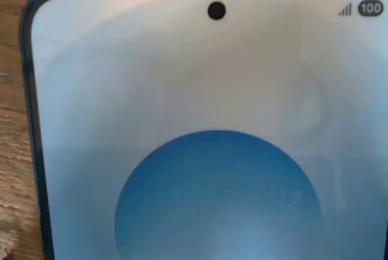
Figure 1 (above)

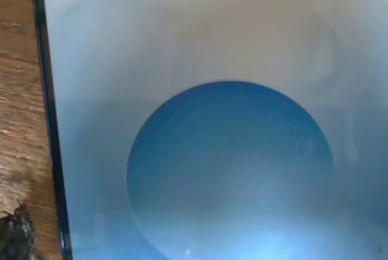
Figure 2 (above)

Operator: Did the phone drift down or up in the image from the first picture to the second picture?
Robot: Up
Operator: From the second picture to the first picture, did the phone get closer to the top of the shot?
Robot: No
